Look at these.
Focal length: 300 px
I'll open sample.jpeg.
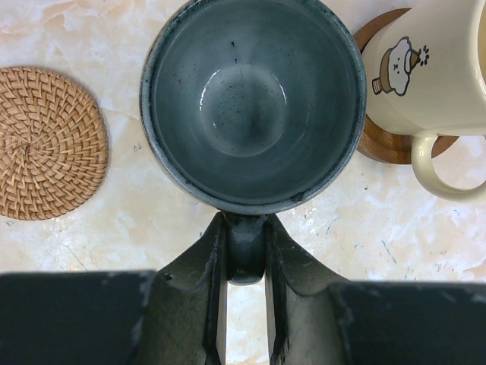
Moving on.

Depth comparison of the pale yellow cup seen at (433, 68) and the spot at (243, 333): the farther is the spot at (243, 333).
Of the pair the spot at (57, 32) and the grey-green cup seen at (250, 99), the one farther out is the spot at (57, 32).
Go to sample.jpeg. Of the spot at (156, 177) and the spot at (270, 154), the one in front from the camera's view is the spot at (270, 154).
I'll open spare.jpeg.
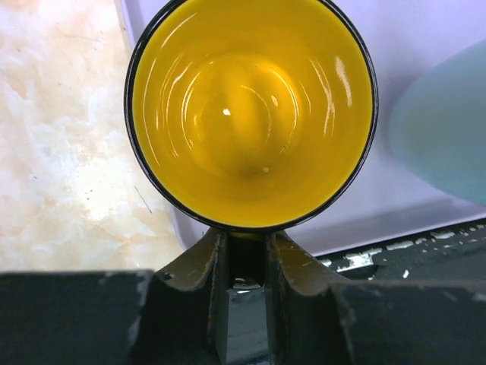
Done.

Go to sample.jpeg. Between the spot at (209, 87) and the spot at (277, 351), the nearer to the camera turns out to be the spot at (277, 351).
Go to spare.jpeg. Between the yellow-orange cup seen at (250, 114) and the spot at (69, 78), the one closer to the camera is the yellow-orange cup seen at (250, 114).
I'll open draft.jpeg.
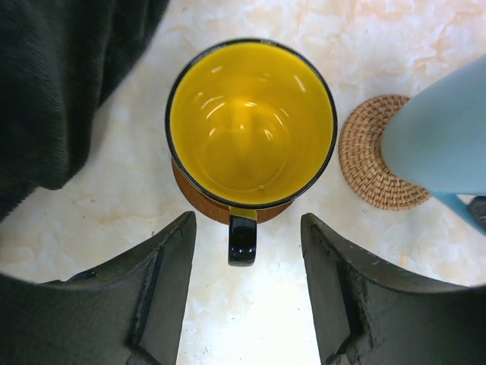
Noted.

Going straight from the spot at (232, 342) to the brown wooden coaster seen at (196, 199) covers 119 millimeters.
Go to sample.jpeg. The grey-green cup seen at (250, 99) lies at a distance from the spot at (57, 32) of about 151 millimeters.
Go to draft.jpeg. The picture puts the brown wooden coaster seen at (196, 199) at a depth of 230 millimeters.
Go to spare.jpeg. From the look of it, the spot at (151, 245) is 194 millimeters from the camera.
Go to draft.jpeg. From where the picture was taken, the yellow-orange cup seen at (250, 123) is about 230 millimeters away.
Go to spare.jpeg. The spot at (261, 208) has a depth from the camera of 122 millimeters.
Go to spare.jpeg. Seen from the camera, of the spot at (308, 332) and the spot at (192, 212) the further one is the spot at (192, 212).
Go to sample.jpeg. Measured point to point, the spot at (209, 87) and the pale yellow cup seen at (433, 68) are 104 millimeters apart.
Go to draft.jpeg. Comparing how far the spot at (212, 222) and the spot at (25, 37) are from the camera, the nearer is the spot at (25, 37).
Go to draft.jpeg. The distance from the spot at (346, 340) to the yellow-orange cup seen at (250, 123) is 177 millimeters.
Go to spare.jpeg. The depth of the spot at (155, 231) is 193 millimeters.
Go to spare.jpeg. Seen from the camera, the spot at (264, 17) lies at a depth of 116 millimeters.
